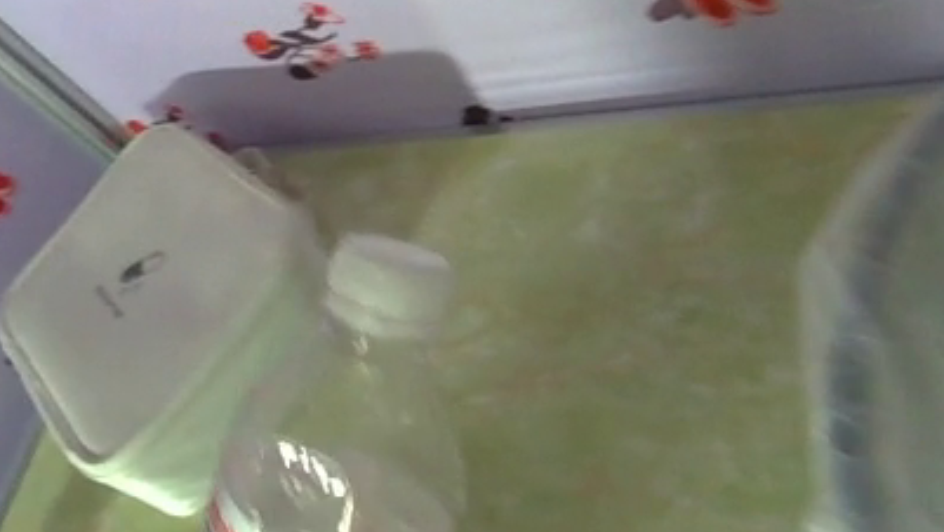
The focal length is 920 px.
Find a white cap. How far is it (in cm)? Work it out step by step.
Position in the image: (387, 286)
Edges: (330, 272), (445, 305)
Size in the image = sqrt((445 - 330)**2 + (305 - 272)**2) = 120 px
Actual size ~ 3.0 cm
Depth = focal length * actual size / size in the image = 920 * 3.0 / 120 = 23.0 cm
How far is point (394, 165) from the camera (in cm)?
72.4
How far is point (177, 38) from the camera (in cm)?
75.7
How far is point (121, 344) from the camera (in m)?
0.646
